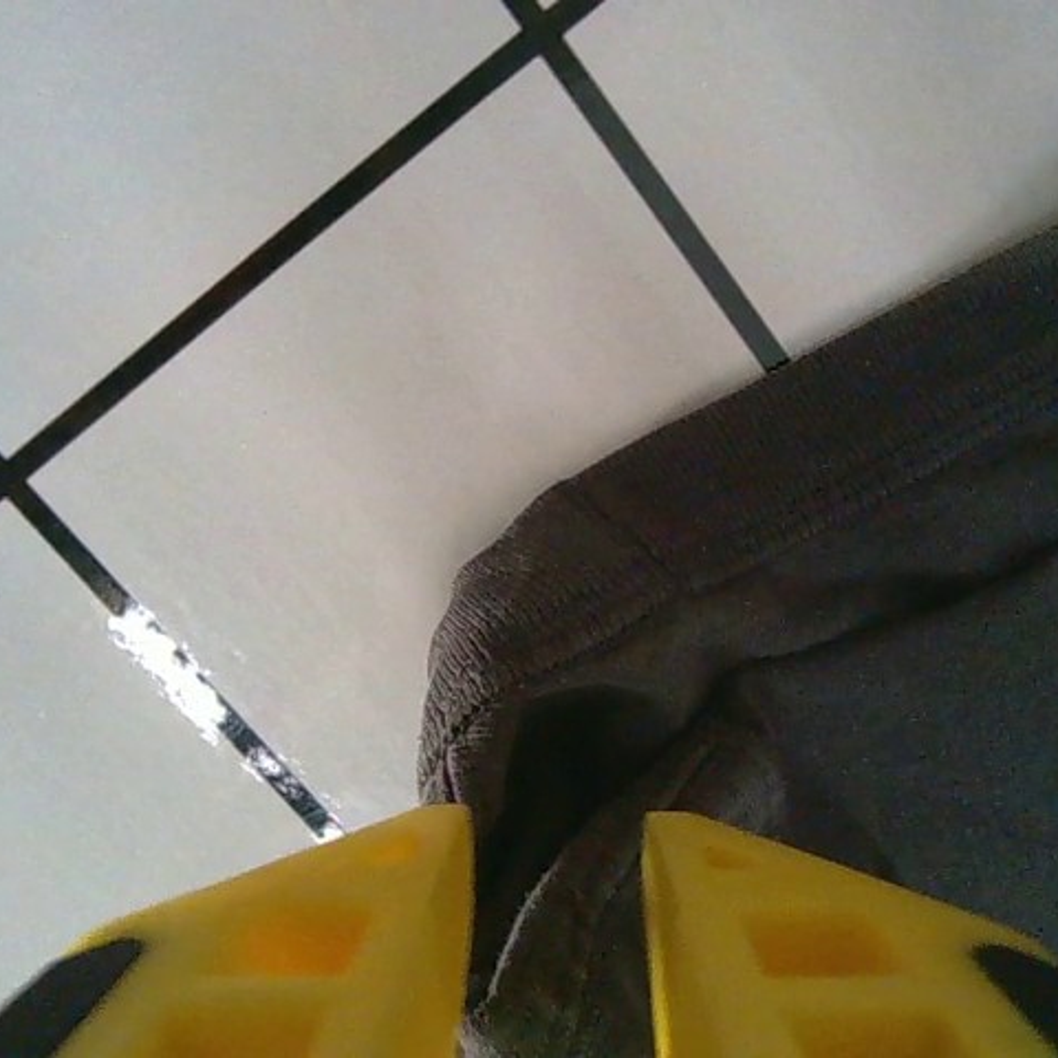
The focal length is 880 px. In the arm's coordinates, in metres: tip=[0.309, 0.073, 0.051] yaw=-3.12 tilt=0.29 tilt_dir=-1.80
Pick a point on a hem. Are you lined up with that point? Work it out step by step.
Hem: pixel (508, 640)
Going straight down, the gripper lands at: (542, 756)
Error right in the picture ≈ -0.005 m
Error up in the picture ≈ 0.017 m
Picture right, in the arm's axes = (cos(yaw), sin(yaw)) = (cos(-3.12), sin(-3.12)) = (-1.000, -0.022)
Picture up, in the arm's axes = (-sin(yaw), cos(yaw)) = (0.022, -1.000)
Move = error right × picture right + error up × picture up = -0.005 × (-1.000, -0.022) + 0.017 × (0.022, -1.000) = (0.005, -0.017) m
New position = tip + move = (0.309, 0.073) + (0.005, -0.017) = (0.314, 0.056) m
Distance to move = √(0.005² + (-0.017)²) = 0.018 m
Lined up (within 0.02 m)? 0.018 < 0.02, so yes
